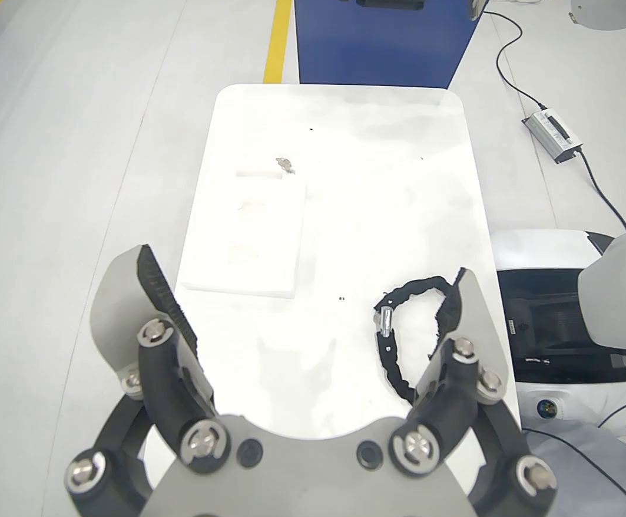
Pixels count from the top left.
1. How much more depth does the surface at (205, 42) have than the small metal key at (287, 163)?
1.049 m
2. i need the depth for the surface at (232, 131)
0.645 m
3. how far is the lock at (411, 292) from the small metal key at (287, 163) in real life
0.344 m
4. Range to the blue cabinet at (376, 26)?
0.610 m
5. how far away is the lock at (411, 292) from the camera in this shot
0.491 m
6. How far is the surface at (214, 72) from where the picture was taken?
1.525 m
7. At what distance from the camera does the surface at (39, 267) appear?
1.141 m
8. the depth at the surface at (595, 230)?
1.213 m
